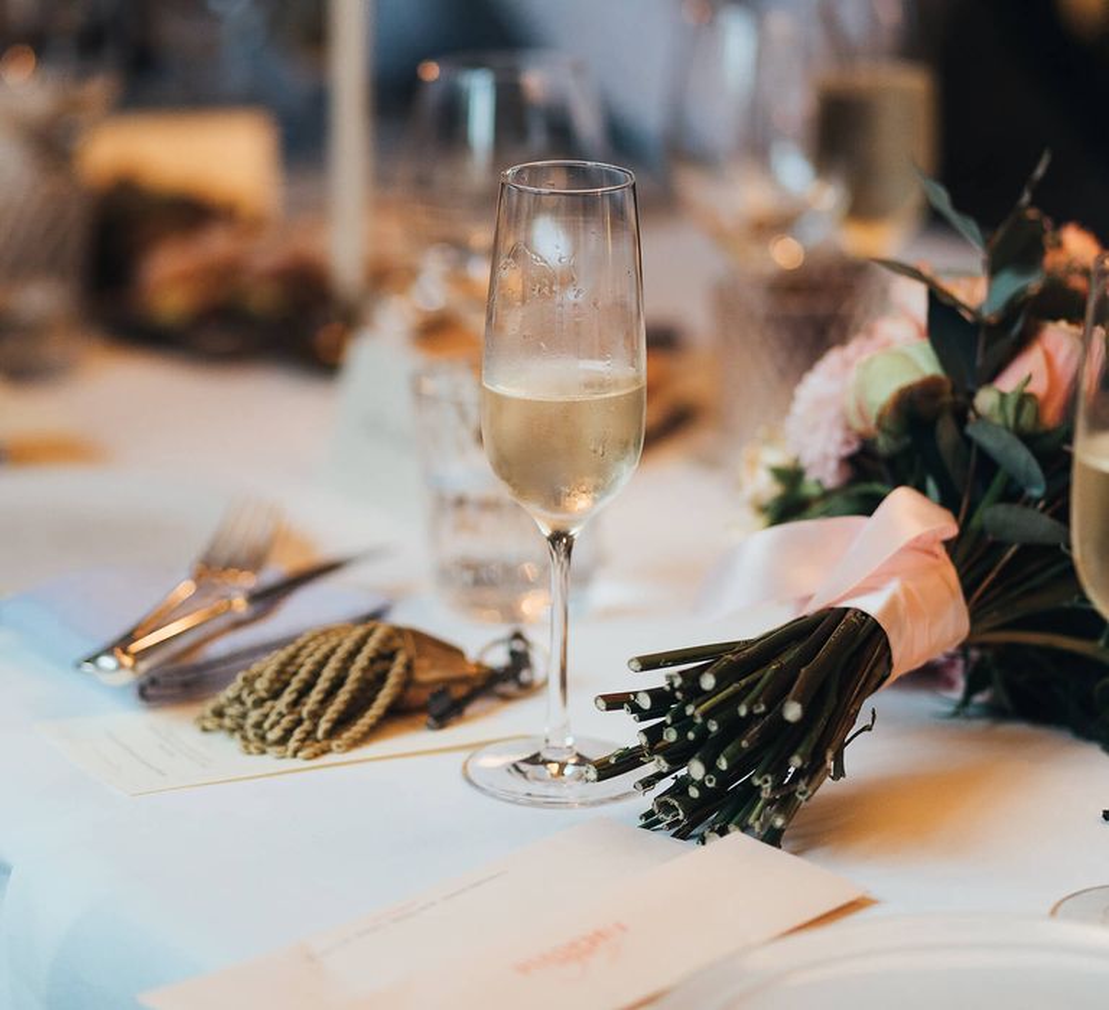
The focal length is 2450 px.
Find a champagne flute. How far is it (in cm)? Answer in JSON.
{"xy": [1092, 508], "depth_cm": 78.0}
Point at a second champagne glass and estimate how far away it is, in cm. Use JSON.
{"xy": [560, 413], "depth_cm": 81.9}
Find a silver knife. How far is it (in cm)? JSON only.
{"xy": [205, 615], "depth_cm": 97.4}
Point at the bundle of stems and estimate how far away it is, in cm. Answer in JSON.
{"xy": [747, 723], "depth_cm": 81.3}
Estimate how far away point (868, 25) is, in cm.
140.7
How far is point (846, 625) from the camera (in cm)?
85.0
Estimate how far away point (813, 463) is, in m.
0.95
